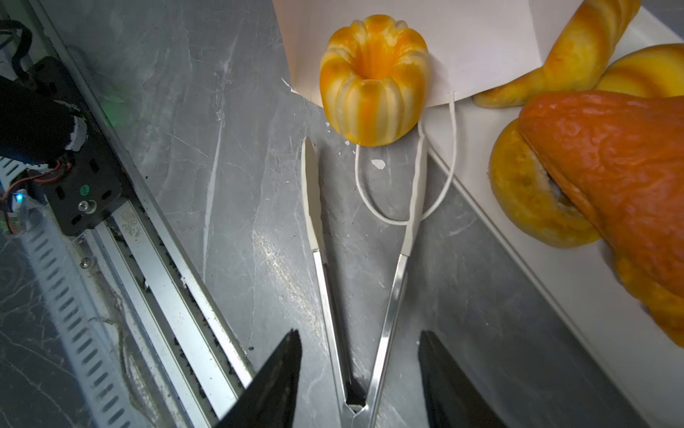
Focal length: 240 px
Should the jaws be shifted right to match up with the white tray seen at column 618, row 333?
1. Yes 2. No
1
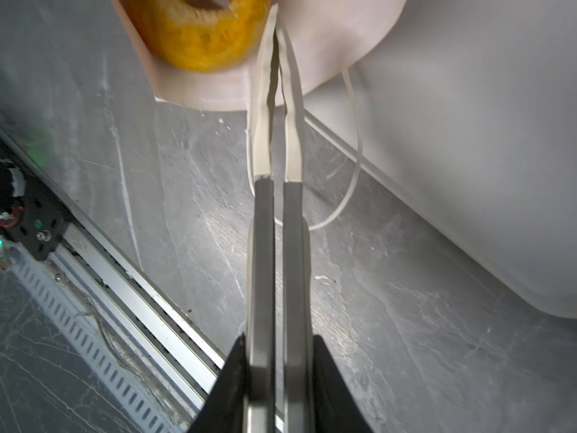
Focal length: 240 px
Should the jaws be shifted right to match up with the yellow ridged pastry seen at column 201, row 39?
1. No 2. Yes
1
